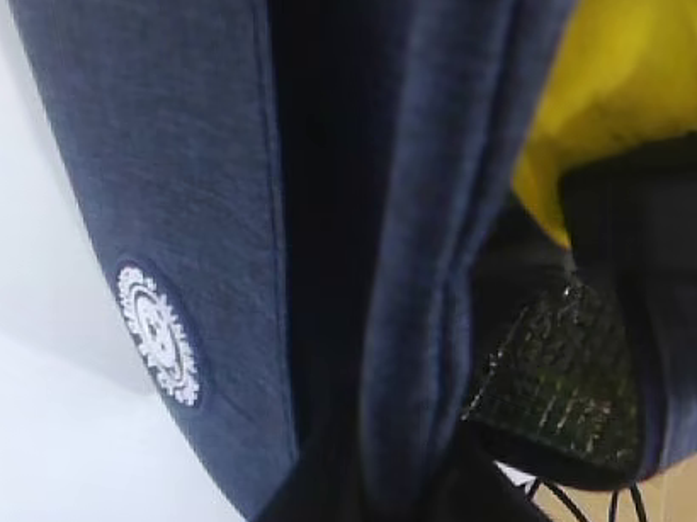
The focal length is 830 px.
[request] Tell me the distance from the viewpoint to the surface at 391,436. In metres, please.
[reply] It's roughly 0.091 m from the lens.
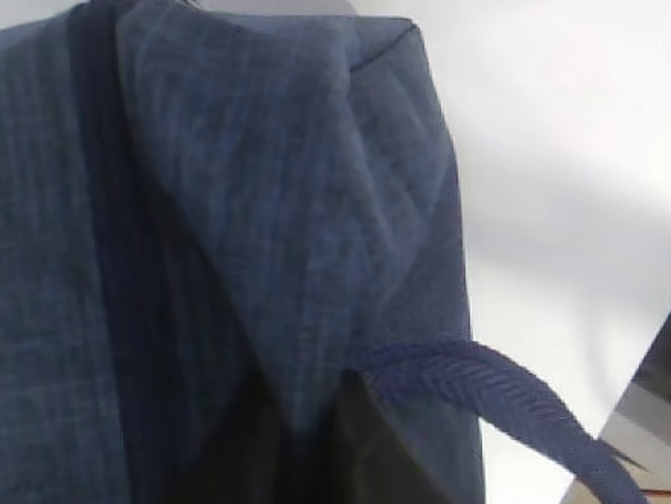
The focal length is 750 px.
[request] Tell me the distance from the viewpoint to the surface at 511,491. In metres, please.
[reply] It's roughly 0.341 m from the lens.
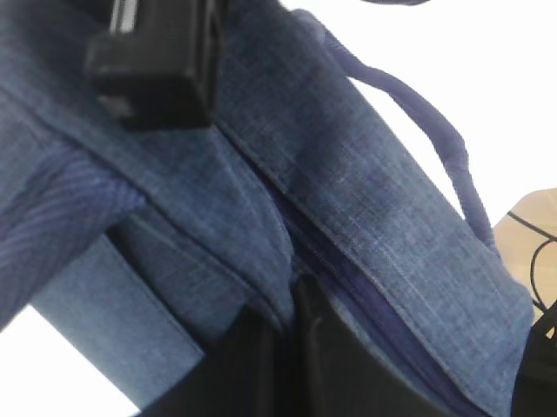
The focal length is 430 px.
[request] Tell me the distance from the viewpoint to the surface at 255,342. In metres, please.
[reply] It's roughly 0.083 m from the lens.
